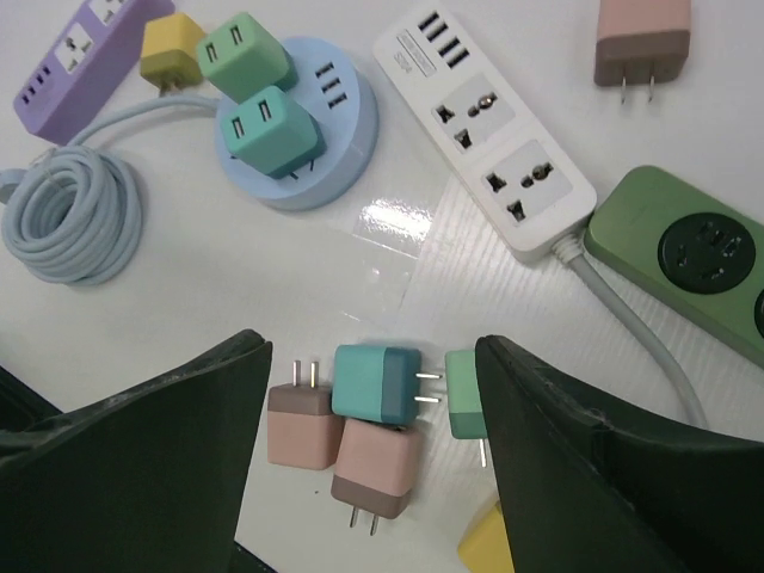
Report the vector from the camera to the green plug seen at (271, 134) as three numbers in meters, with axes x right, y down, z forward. -0.056, -0.077, 0.243
